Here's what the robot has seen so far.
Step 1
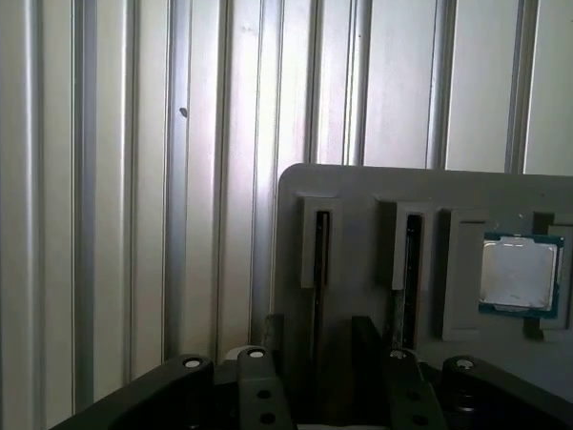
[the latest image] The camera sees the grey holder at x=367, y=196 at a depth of 6.5 inches.
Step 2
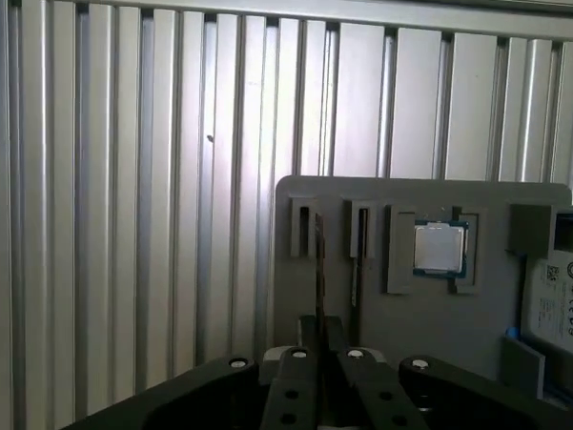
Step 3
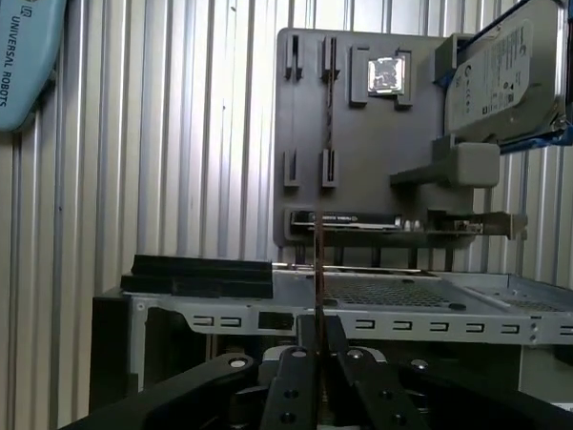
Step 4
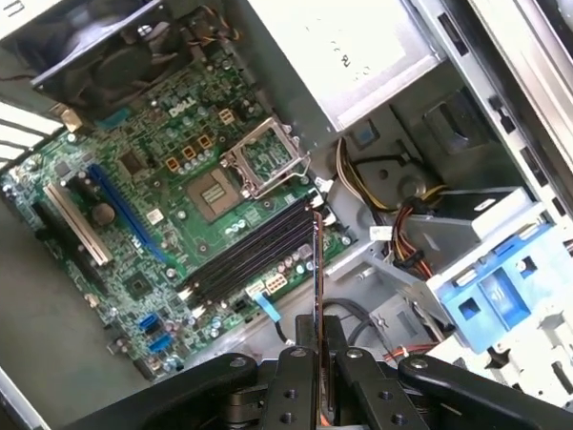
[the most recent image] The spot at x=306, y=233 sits 14.3 inches from the camera.
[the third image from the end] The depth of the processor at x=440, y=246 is 9.6 inches.
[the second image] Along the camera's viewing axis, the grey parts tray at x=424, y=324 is 10.0 inches out.
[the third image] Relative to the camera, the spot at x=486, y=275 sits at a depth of 15.3 inches.
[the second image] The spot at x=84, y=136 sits 9.6 inches from the camera.
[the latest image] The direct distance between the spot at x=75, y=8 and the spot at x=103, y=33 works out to 0.7 inches.
